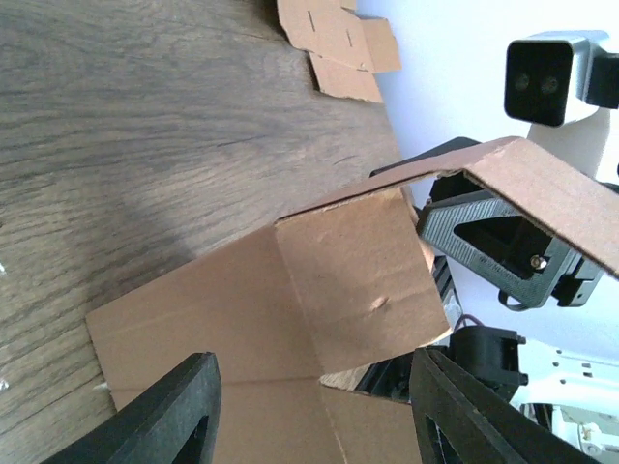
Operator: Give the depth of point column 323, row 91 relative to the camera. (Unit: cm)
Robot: I'd say 49.9 cm.
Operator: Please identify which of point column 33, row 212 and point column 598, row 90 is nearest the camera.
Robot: Point column 598, row 90 is closer.
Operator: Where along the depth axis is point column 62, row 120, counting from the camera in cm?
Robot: The camera is 24.0 cm from point column 62, row 120.
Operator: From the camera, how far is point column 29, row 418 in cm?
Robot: Estimated at 19.8 cm.
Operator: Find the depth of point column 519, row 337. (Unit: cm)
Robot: Estimated at 43.5 cm.
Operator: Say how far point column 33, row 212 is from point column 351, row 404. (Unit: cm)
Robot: Close to 21.5 cm.
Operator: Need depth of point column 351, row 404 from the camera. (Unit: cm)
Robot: Estimated at 10.7 cm.
